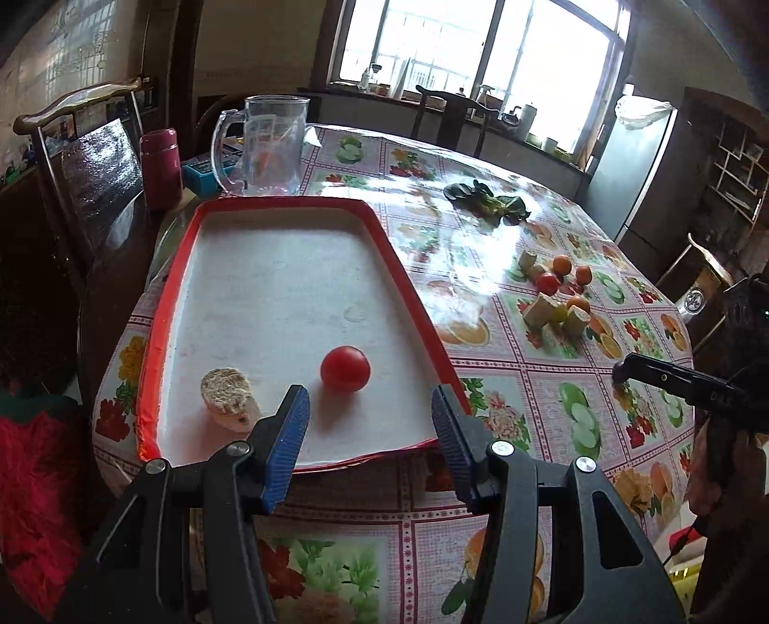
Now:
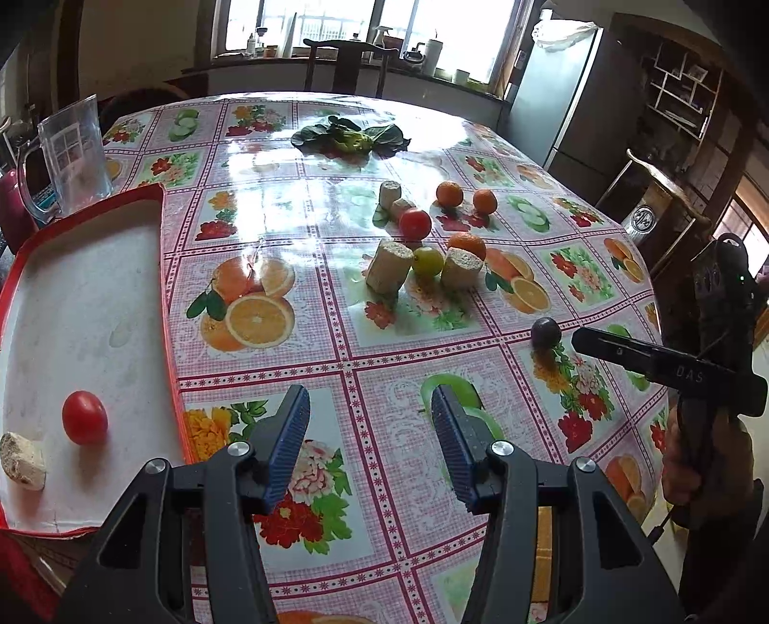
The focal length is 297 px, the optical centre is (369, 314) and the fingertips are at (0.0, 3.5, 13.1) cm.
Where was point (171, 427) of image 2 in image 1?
[419, 388]
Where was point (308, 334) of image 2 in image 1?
[499, 343]
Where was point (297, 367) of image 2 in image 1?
[496, 361]
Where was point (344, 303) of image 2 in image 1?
[514, 329]
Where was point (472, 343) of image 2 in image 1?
[581, 368]
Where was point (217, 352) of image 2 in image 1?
[444, 342]
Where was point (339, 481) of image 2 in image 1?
[524, 433]
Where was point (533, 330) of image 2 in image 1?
[613, 369]
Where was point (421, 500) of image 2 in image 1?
[562, 452]
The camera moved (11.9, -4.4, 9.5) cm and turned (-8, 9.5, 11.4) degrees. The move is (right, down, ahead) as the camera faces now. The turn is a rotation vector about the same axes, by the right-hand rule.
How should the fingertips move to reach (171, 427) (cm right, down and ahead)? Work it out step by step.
Same point in image 1: (419, 388)
Lens distortion: too large to triangulate
Estimated depth ≈ 13.0 cm
Right of the camera ≈ -11.1 cm
Down from the camera ≈ 6.3 cm
From the fingertips = (right, down, depth) − fingertips = (-11.1, 6.3, 13.0) − (0.0, 3.5, 13.1) = (-11.1, 2.8, -0.1) cm
Between the fingers? no
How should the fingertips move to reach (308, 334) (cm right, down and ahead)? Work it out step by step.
Same point in image 1: (499, 343)
Lens distortion: too large to triangulate
Estimated depth ≈ 19.0 cm
Right of the camera = (x − centre x) × depth / focal length = (308 − 369) × 19.0 / 297 = -3.9 cm
Down from the camera = (y − centre y) × depth / focal length = (334 − 314) × 19.0 / 297 = 1.3 cm
From the fingertips = (right, down, depth) − fingertips = (-3.9, 1.3, 19.0) − (0.0, 3.5, 13.1) = (-3.9, -2.2, 5.9) cm
Between the fingers? no
